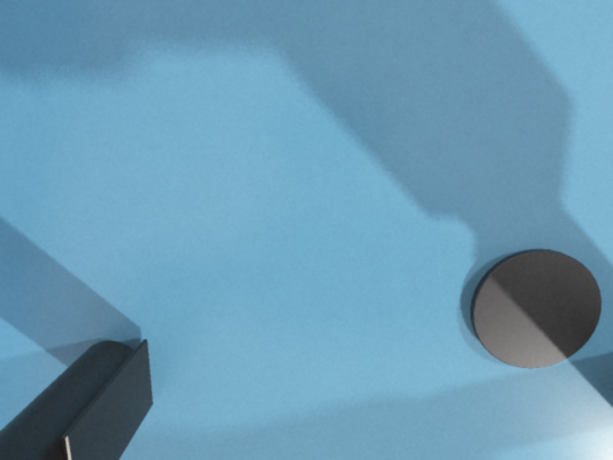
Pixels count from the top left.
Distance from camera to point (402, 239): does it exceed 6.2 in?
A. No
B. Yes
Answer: A. No
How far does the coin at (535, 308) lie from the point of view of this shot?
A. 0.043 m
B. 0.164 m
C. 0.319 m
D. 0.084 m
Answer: D. 0.084 m
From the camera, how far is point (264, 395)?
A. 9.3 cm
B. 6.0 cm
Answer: A. 9.3 cm
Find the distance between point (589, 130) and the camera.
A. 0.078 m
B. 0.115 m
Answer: A. 0.078 m
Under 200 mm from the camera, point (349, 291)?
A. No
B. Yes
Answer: B. Yes
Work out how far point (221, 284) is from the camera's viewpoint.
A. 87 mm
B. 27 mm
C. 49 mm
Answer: A. 87 mm
